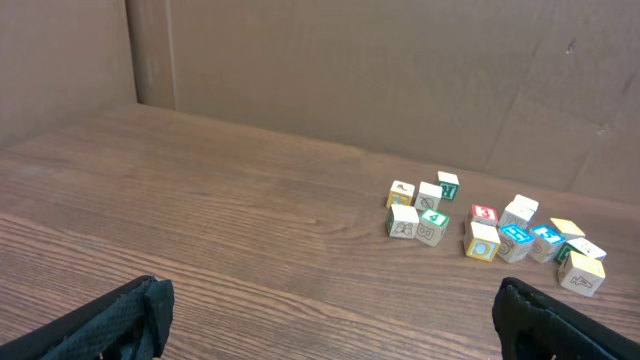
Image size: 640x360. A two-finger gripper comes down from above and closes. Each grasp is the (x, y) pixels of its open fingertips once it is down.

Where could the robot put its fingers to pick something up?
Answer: [[383, 215], [445, 245]]

